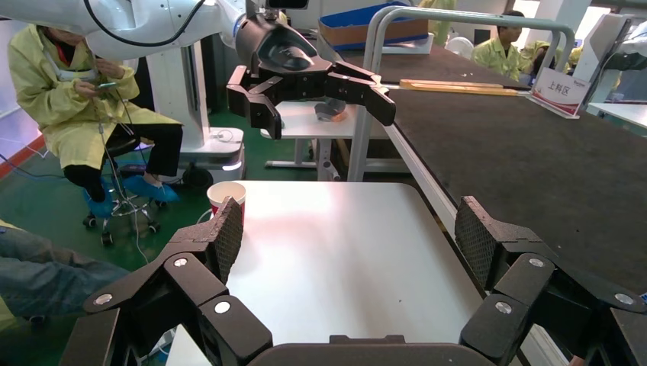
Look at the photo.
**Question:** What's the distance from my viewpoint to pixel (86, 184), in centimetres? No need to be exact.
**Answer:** About 152 cm.

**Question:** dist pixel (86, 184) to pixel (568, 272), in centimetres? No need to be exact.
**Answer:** About 185 cm.

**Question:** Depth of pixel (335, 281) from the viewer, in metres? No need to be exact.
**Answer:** About 0.69 m.

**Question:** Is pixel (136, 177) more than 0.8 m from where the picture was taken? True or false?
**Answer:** True.

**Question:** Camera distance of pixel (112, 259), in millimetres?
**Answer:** About 1736 mm.

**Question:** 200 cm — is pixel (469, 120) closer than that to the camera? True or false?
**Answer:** True.

